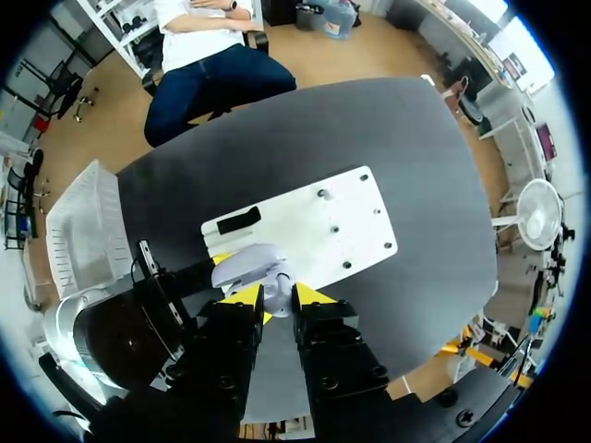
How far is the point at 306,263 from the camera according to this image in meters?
0.29

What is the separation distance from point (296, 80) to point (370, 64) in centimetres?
75.6

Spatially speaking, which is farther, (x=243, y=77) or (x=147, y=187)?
(x=243, y=77)

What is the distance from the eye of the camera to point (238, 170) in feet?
1.03

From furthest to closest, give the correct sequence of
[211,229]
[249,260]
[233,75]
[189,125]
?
[189,125], [233,75], [211,229], [249,260]

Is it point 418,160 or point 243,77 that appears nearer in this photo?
point 418,160

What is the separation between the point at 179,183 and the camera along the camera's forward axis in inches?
12.26

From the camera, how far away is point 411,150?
322 millimetres

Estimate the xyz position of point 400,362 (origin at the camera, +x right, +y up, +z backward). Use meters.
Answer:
(0.253, -0.323, -0.279)

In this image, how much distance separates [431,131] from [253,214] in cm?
43.6

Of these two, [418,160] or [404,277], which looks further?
[418,160]

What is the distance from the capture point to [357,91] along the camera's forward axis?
13.17 inches

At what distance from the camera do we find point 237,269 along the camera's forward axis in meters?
0.11

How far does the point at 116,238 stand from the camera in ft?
0.87

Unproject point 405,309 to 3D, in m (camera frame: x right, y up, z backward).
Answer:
(0.233, -0.182, -0.291)

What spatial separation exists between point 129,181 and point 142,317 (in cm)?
32.9

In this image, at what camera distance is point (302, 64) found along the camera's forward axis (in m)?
1.19

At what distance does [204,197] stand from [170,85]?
0.66m

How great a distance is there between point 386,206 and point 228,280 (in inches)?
11.67

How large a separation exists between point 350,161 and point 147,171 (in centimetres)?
38.8

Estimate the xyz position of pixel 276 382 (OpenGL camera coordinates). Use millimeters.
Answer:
(-16, -325, -275)

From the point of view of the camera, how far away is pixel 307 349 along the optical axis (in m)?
0.06

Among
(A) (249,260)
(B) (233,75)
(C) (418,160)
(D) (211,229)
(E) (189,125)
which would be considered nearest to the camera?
(A) (249,260)
